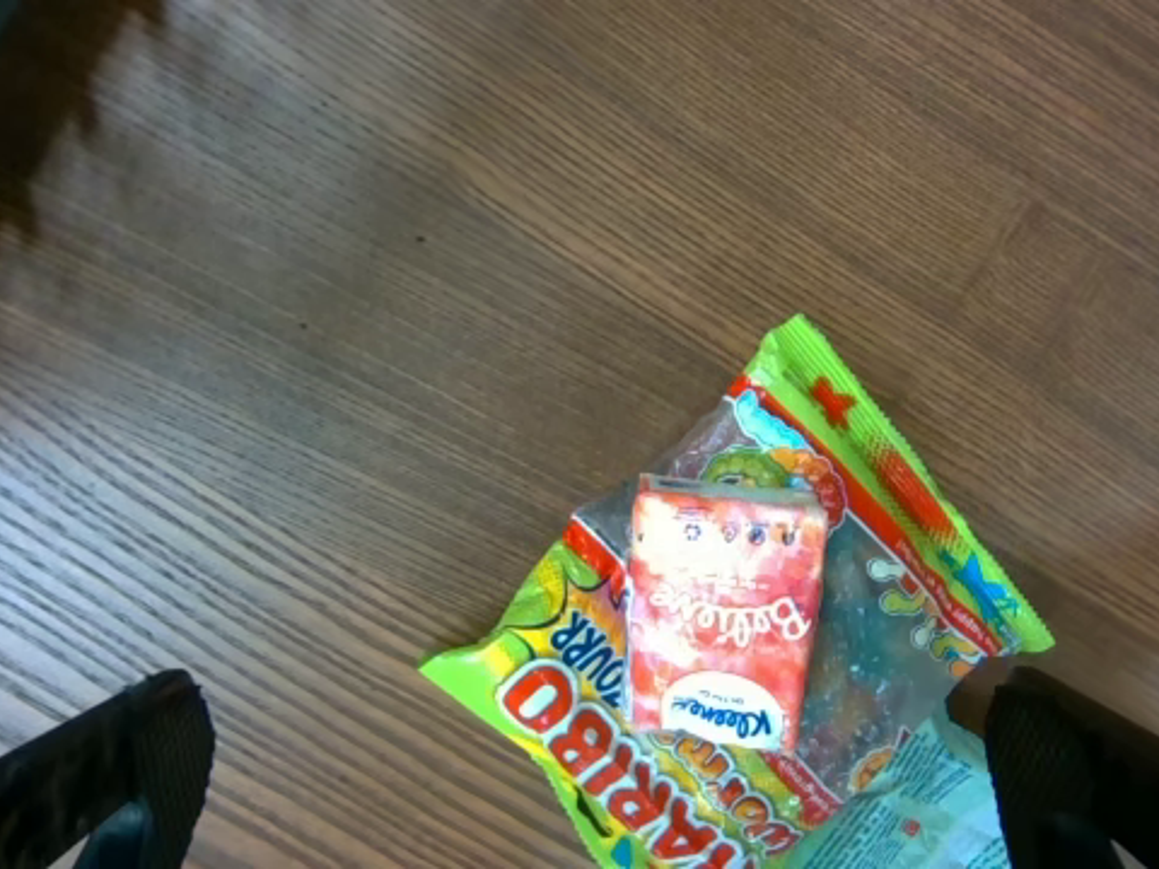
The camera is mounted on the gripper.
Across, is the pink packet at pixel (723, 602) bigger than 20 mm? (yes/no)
yes
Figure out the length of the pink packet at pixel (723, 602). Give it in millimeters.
72
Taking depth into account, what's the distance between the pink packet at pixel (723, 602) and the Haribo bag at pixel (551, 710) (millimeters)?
70
